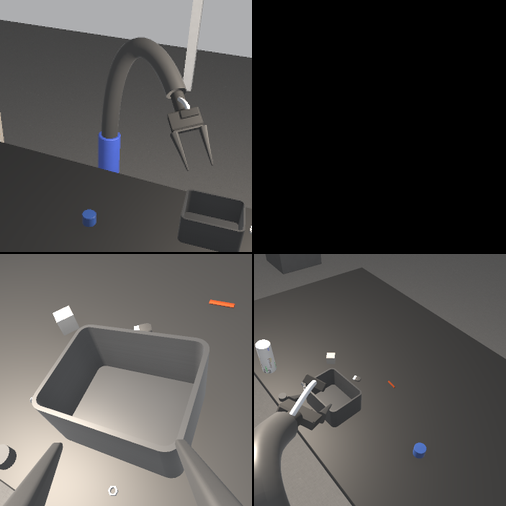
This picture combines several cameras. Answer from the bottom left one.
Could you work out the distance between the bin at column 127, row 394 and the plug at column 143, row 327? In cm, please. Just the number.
12.8
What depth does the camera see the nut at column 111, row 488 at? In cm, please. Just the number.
27.7
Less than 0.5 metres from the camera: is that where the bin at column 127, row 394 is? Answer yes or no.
yes
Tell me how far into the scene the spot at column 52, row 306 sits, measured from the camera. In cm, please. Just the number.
52.6
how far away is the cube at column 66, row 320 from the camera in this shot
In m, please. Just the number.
0.437
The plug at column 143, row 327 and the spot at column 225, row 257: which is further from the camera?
spot at column 225, row 257
